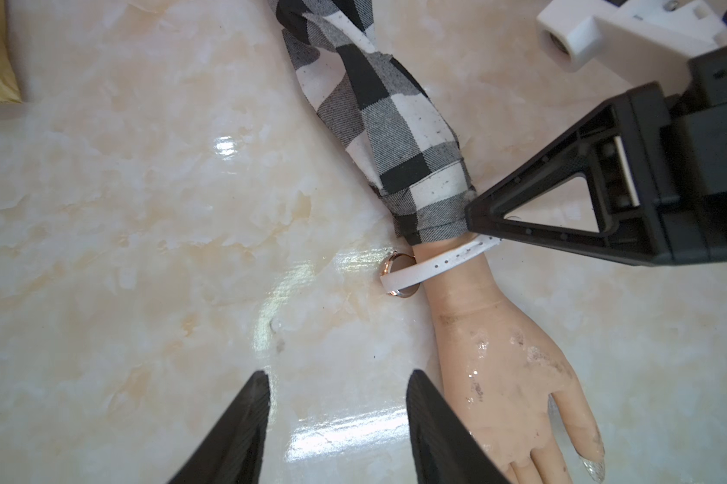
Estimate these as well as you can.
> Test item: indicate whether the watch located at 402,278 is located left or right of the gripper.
Right, no doubt.
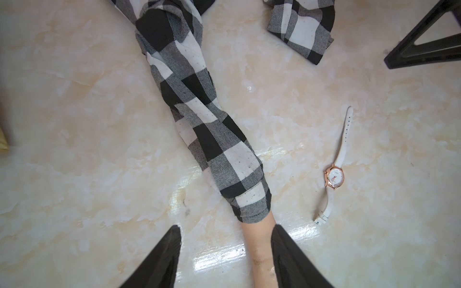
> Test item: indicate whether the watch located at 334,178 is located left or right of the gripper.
Right, no doubt.
